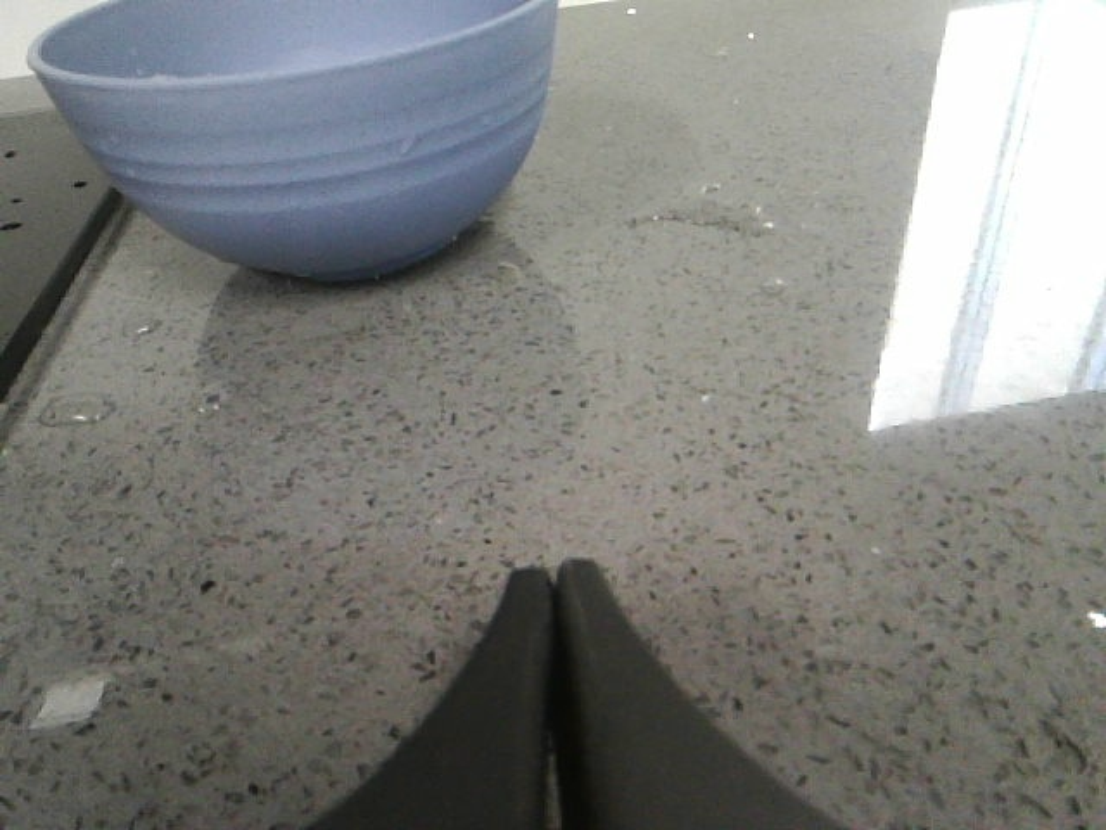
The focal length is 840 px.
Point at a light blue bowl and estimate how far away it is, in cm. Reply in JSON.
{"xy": [310, 123], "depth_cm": 19.8}
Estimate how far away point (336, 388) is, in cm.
22.1
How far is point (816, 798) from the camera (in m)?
0.127
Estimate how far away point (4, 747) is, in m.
0.144
